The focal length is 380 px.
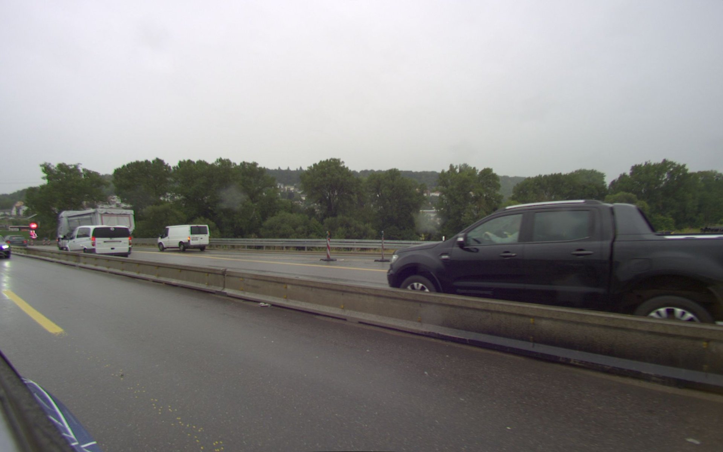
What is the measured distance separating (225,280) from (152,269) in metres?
4.19

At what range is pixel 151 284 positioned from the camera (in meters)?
11.0

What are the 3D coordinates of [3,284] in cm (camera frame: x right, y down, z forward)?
(-1078, 178, 1152)

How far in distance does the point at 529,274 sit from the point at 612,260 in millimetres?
934

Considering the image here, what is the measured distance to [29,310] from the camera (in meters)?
7.45

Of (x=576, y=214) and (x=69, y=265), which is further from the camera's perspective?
(x=69, y=265)

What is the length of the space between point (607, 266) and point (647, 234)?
0.52m

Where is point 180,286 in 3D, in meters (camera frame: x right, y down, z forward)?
(-4.65, 1.57, 9.92)

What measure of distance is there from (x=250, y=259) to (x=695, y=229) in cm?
2093

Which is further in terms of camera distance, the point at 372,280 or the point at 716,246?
the point at 372,280

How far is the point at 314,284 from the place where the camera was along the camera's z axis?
34.9 feet

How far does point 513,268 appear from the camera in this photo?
511cm

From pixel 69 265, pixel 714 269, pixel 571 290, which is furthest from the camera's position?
pixel 69 265

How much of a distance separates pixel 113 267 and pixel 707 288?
1579cm

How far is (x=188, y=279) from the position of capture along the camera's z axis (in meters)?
9.74

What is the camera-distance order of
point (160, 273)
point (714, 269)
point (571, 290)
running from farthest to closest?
point (160, 273) > point (571, 290) > point (714, 269)

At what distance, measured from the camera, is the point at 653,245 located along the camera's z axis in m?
4.23

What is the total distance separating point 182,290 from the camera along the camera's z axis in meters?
9.95

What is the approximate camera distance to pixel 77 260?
16.8 metres

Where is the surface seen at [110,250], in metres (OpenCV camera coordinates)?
(-11.99, 1.23, 18.33)

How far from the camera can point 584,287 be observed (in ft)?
15.0

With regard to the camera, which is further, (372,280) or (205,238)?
(205,238)

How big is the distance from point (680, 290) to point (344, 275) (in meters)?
9.81
